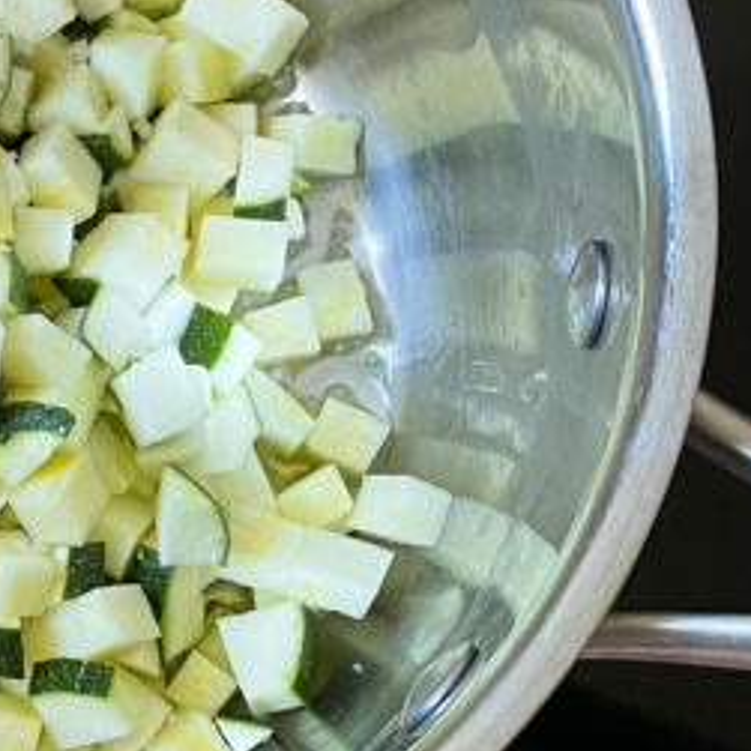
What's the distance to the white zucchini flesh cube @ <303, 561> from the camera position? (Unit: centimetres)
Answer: 45.0cm
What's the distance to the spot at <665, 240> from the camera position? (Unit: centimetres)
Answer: 39.5cm
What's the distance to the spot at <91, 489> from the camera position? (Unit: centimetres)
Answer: 45.1cm
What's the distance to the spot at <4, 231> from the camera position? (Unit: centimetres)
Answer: 45.6cm
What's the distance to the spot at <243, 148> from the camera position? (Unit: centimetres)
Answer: 47.6cm
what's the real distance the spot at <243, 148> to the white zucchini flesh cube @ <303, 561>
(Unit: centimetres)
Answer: 6.6cm
